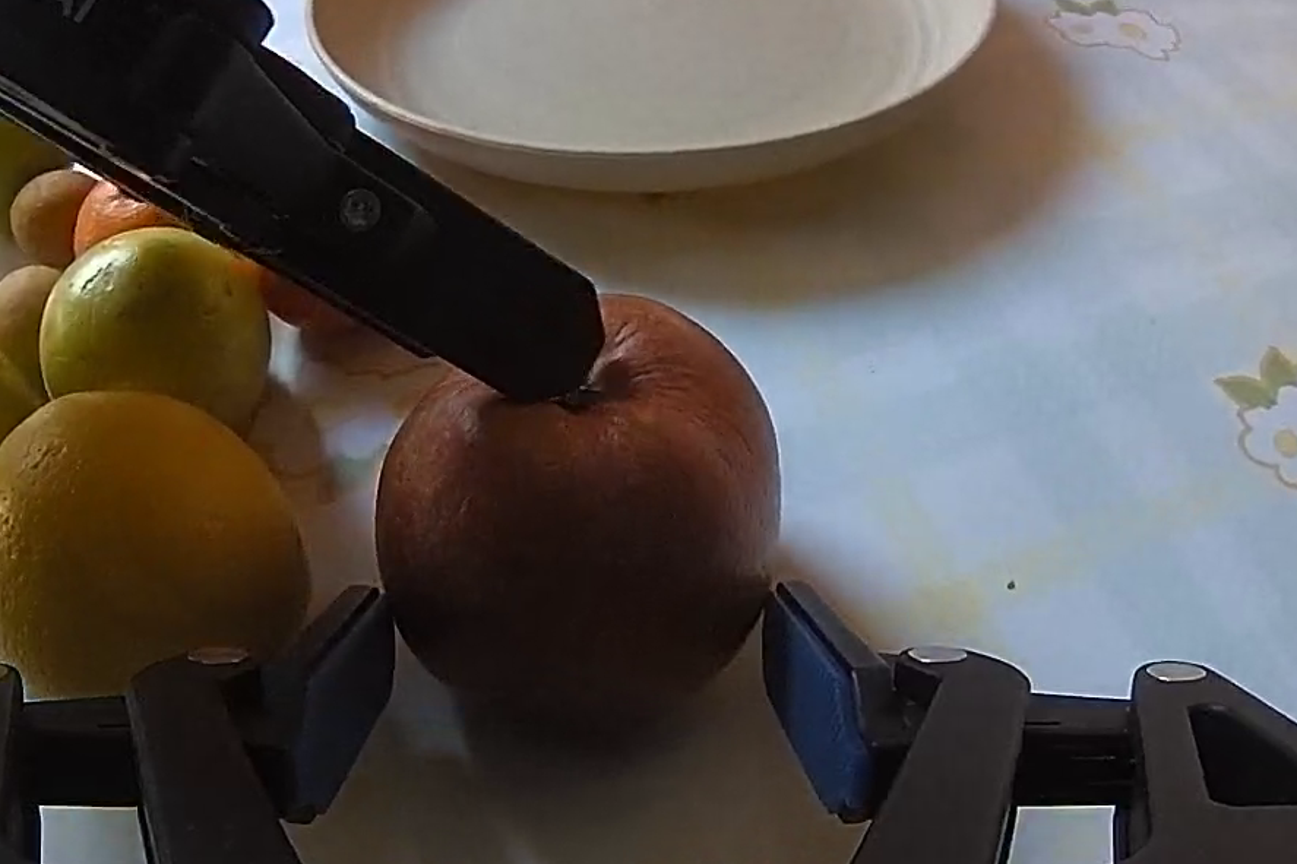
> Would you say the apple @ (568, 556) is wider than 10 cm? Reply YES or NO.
NO
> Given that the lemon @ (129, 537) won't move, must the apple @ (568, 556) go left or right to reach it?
left
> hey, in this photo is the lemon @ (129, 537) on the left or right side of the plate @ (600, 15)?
left
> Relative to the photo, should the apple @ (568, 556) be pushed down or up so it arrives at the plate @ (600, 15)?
up
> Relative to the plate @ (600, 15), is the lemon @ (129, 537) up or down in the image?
down
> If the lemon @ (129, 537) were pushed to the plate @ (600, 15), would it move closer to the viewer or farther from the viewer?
farther
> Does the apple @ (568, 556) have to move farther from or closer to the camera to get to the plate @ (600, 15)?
farther
